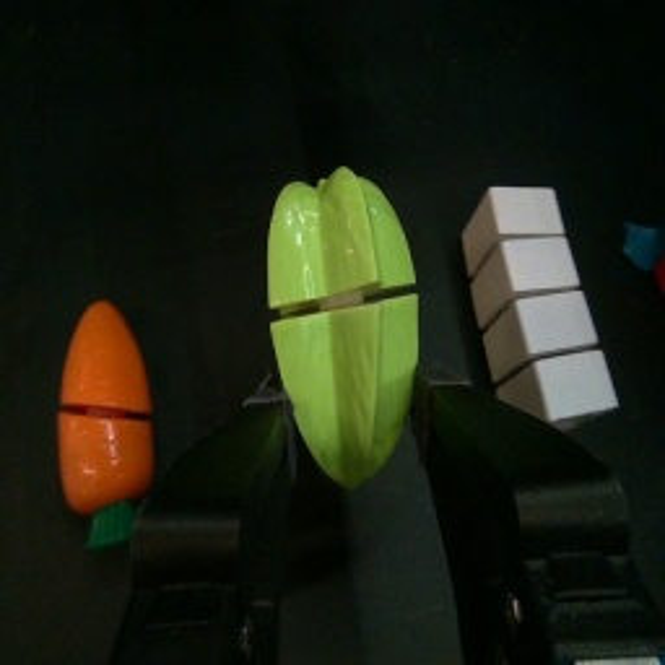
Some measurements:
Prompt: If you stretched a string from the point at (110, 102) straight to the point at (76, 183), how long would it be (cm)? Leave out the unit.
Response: 4.0

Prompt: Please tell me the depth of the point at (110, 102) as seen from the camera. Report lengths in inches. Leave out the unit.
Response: 8.5

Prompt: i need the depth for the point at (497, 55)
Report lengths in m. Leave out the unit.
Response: 0.263

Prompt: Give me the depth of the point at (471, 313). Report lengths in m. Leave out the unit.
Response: 0.206

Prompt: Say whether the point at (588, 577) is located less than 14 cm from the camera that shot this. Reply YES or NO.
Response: YES

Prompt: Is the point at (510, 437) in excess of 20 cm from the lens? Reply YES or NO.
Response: NO

